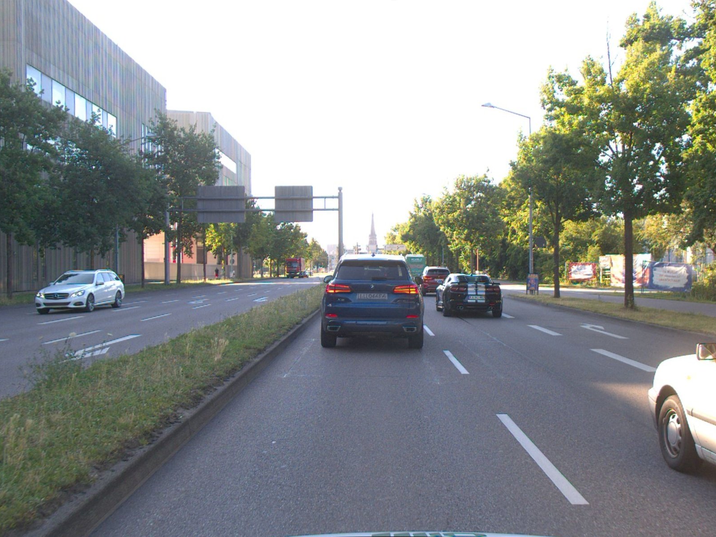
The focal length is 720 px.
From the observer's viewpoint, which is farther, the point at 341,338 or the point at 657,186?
the point at 657,186

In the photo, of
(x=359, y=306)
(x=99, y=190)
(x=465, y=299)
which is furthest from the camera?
(x=99, y=190)

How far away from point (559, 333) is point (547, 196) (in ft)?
57.2

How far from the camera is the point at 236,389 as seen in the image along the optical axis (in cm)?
855

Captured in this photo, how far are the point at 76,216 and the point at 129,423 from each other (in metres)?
40.0

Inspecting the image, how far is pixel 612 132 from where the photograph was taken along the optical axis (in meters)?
26.0

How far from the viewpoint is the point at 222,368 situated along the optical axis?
915 centimetres

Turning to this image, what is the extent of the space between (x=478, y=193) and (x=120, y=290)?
1576 inches

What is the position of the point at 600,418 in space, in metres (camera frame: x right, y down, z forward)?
(2.53, 1.49, 7.44)

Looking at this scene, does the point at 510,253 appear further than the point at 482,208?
Yes

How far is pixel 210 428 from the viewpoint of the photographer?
6.88 metres

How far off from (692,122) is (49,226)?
3810cm

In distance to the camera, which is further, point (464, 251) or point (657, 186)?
point (464, 251)

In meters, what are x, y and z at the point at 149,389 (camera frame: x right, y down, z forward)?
(-2.09, 1.16, 7.39)

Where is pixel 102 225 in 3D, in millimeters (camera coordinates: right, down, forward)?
(-14871, -2393, 42816)

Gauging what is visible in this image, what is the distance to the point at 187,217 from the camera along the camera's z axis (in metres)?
65.6

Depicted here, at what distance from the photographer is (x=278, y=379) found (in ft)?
32.9

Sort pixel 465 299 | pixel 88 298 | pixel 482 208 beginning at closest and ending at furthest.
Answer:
pixel 465 299, pixel 88 298, pixel 482 208

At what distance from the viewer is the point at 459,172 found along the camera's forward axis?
65041mm

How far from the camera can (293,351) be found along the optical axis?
13164 millimetres

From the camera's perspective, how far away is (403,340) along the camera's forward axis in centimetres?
1333

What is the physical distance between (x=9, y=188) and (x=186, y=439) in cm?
3058

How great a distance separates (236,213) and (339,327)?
2004 inches
